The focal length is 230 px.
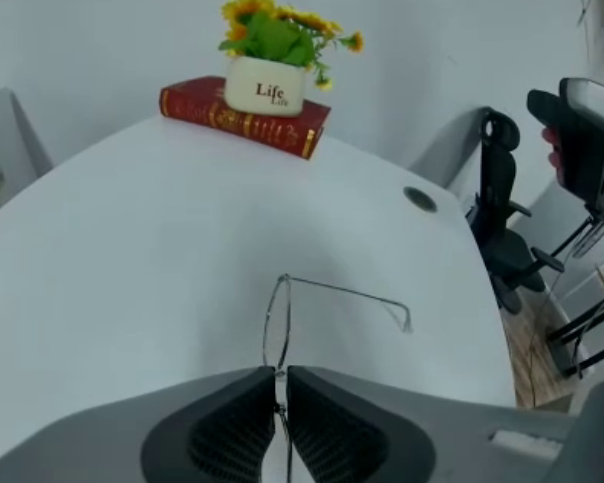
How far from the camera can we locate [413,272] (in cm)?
25.5

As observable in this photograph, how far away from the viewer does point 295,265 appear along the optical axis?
0.21 m

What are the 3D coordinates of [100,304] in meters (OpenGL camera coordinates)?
(-0.148, -0.047, -0.132)

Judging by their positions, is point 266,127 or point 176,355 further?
point 266,127

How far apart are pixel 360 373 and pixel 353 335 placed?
31 mm

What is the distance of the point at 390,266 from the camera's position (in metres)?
0.25

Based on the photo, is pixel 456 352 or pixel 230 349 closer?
pixel 230 349

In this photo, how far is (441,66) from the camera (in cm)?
67.4

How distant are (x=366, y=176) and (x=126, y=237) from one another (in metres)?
0.35

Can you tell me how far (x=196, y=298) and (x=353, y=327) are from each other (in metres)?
0.13

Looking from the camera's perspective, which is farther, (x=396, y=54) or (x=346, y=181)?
(x=396, y=54)

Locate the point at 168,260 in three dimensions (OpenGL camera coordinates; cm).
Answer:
(-11.1, -1.6, -17.5)

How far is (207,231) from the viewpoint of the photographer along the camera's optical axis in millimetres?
208

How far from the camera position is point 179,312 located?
15.1cm

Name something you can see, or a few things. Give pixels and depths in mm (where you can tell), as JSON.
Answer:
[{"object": "glasses", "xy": [276, 320]}, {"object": "white table", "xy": [100, 256], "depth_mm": 155}, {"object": "flower pot", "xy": [263, 89], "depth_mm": 291}]

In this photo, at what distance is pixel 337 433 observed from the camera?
0.07 m

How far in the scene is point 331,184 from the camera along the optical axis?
0.33 meters

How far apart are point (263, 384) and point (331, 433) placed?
36 millimetres
